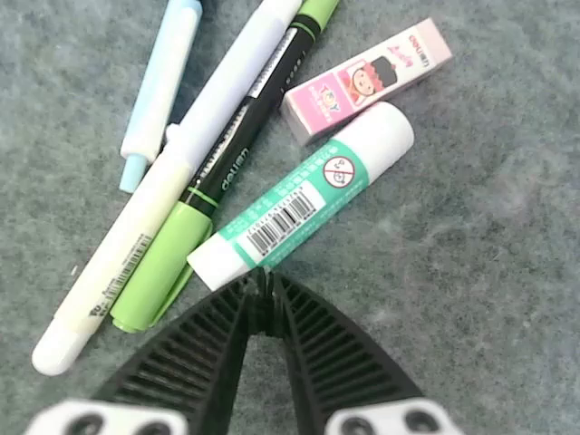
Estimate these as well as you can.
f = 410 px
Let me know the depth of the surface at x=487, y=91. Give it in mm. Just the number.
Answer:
156
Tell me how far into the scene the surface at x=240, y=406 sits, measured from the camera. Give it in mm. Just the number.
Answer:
131
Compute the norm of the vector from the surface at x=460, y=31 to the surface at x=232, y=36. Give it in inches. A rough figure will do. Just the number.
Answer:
3
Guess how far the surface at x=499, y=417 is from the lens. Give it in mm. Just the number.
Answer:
148
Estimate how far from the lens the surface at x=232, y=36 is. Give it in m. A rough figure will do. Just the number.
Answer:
0.14
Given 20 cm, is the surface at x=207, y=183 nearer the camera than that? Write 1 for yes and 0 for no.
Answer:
1
